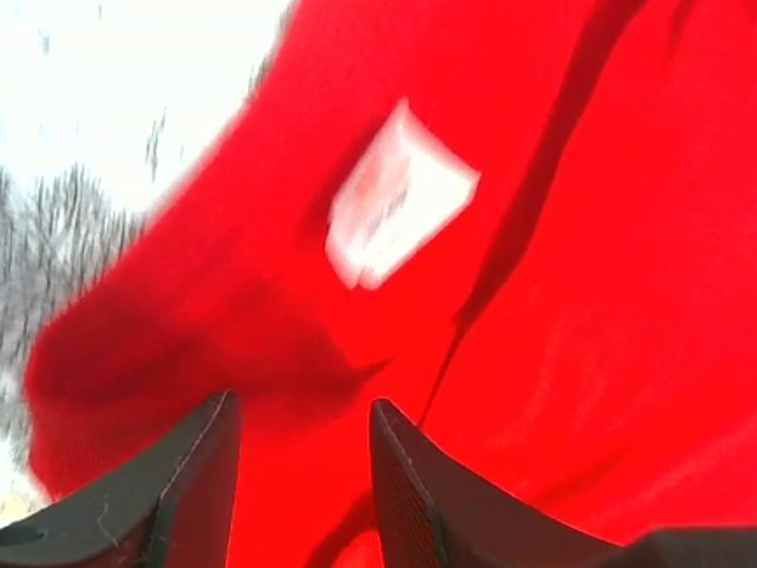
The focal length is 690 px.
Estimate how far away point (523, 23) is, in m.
0.130
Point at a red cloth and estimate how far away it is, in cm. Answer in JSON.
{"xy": [651, 74], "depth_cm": 13.7}
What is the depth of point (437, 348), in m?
0.161
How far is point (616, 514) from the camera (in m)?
0.187
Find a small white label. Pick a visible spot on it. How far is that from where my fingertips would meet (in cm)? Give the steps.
Where the fingertips would meet: at (298, 412), depth ~ 14.9 cm
Small white label: at (409, 184), depth ~ 13.1 cm
Ahead = object depth - fingertip depth = 13.1 - 14.9 = -1.8 cm
Right of the fingertips ~ 2.2 cm
Down from the fingertips ~ -4.6 cm
Total distance = sqrt(ahead**2 + right**2 + down**2) = sqrt((-1.8)**2 + 2.2**2 + (-4.6)**2) = 5.4 cm
